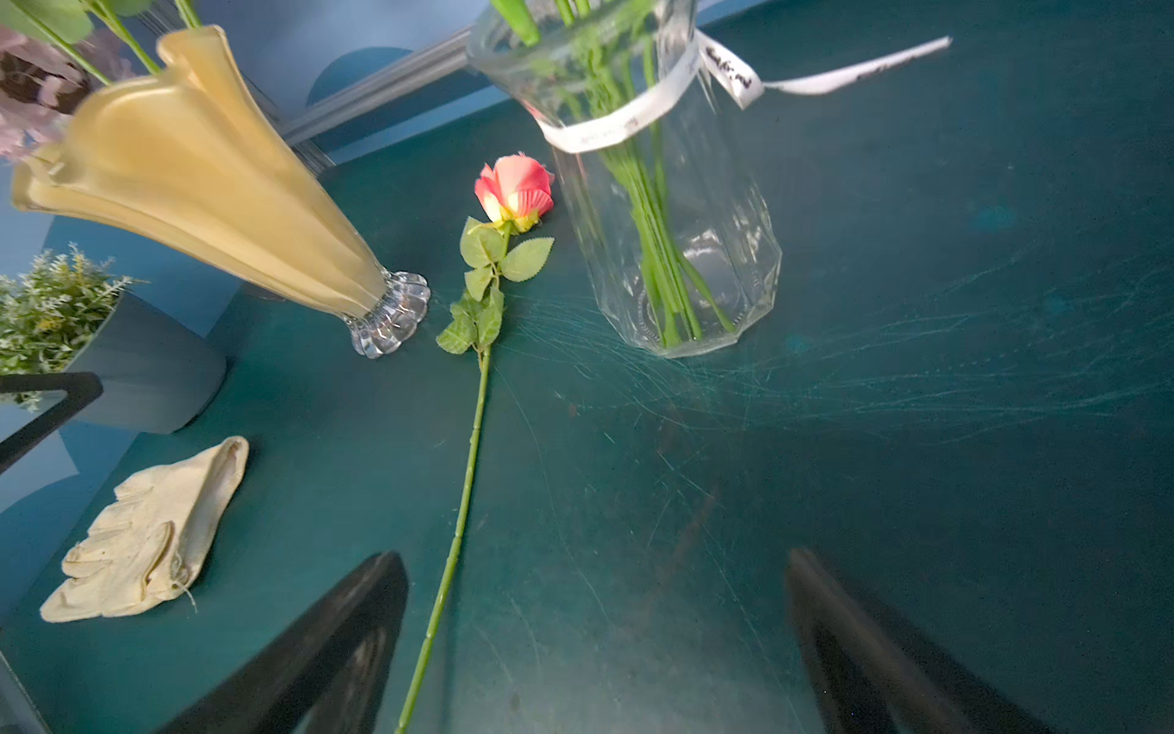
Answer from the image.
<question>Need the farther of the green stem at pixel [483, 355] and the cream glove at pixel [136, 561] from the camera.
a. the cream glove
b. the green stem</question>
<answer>a. the cream glove</answer>
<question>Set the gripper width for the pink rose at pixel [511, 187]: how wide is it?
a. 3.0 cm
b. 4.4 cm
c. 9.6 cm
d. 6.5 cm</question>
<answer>d. 6.5 cm</answer>
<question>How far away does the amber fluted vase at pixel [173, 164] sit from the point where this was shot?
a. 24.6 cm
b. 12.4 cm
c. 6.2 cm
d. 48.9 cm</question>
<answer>a. 24.6 cm</answer>
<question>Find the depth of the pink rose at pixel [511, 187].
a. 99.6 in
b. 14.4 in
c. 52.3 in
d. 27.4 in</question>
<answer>b. 14.4 in</answer>
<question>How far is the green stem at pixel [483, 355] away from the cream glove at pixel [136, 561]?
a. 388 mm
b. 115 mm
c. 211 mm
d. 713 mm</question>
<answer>a. 388 mm</answer>
